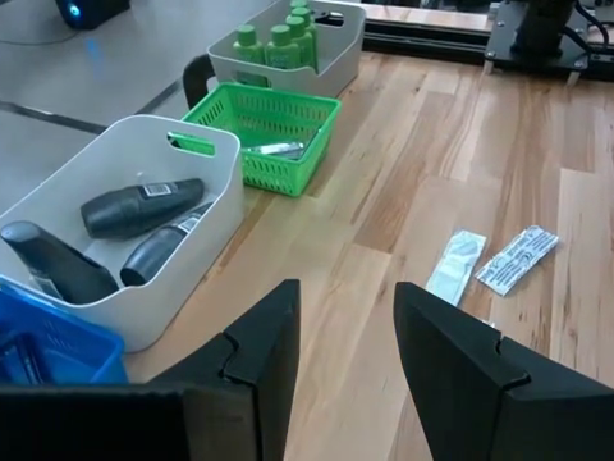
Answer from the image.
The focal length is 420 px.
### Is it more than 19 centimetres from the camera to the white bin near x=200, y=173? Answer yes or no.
yes

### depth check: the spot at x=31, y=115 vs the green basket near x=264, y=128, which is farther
the spot at x=31, y=115

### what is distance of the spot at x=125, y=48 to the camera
289.9 centimetres

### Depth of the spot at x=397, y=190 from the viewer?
42.6 centimetres

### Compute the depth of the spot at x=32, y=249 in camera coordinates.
25.8 centimetres

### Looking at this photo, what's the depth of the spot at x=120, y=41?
297.4 centimetres

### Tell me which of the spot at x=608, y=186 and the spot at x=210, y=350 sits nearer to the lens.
the spot at x=210, y=350

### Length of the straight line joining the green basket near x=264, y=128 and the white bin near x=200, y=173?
12.0 centimetres

